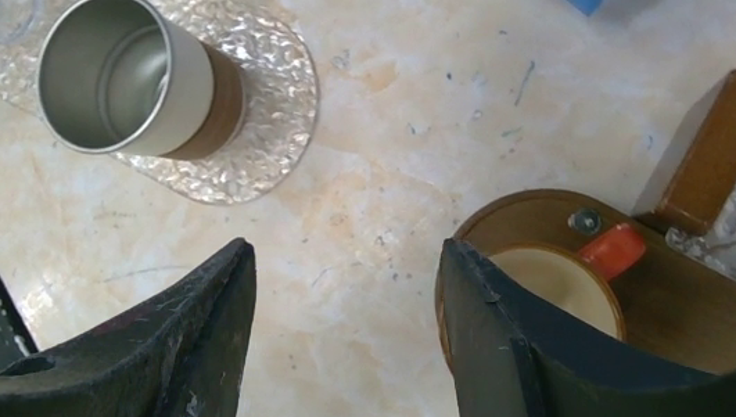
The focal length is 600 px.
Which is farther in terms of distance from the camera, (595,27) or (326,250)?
(326,250)

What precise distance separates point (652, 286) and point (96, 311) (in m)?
0.31

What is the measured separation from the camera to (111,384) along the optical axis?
0.216ft

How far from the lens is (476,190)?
0.31 meters

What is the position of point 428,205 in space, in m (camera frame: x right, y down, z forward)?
(0.032, -0.002, 0.314)

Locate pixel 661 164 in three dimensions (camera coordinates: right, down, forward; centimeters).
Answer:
(13.1, -2.0, 26.5)

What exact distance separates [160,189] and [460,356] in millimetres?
283

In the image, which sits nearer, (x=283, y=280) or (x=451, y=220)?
(x=451, y=220)

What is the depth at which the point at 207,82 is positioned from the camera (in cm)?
29.5

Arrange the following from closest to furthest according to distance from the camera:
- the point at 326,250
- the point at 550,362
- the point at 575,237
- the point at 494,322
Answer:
the point at 550,362
the point at 494,322
the point at 575,237
the point at 326,250

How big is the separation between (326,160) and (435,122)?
64 millimetres

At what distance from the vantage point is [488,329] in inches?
3.94

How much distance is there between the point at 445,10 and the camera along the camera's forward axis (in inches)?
12.43

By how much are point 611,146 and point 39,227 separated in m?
0.35

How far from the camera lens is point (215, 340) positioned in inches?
4.21

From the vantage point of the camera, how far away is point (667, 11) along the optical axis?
0.931ft

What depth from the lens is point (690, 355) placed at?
0.25 meters

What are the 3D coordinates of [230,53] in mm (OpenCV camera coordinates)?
(-82, -92, 351)

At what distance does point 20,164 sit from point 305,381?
24.4cm

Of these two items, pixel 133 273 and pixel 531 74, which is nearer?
pixel 531 74

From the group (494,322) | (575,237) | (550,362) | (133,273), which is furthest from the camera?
(133,273)

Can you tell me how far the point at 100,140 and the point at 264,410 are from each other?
6.65 inches

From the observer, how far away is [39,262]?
0.39 meters
